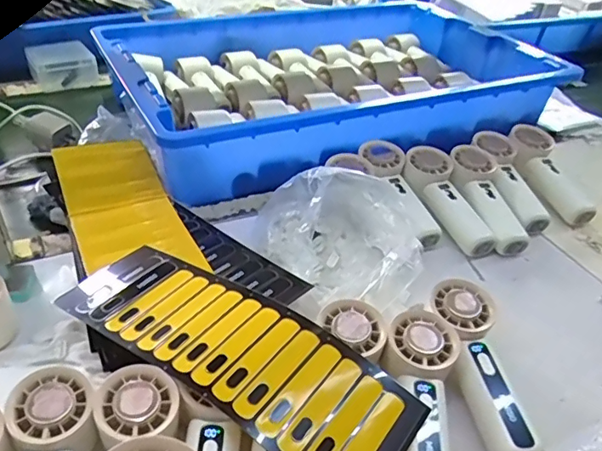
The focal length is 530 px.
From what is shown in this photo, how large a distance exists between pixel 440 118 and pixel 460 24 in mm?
441

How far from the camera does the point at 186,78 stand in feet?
3.138

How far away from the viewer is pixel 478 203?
0.656m

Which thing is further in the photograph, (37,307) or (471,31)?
(471,31)

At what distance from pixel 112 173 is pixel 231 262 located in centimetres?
21.8

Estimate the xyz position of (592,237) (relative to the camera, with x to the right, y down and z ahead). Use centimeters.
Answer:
(36.1, 1.5, 67.9)

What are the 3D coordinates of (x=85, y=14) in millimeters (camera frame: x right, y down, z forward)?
(-442, -433, 1093)

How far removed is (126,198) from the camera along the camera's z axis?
0.599 m

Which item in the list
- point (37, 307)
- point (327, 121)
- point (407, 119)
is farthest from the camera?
point (407, 119)

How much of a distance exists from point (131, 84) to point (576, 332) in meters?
0.609

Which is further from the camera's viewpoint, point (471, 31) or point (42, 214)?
point (471, 31)

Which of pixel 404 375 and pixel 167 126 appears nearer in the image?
pixel 404 375

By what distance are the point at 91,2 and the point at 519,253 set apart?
0.957 meters

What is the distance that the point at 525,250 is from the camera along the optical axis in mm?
619

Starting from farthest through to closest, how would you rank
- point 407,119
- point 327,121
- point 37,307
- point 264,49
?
point 264,49 → point 407,119 → point 327,121 → point 37,307

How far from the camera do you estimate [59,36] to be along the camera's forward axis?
1023mm

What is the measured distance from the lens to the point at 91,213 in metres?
0.566

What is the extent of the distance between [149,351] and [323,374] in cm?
13.4

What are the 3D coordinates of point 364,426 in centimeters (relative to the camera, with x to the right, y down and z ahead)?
(4.5, 14.3, 37.4)

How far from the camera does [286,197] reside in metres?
0.597

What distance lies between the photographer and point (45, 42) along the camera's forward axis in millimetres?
1018

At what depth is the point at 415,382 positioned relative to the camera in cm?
41.4

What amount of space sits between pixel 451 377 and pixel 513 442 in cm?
6.7
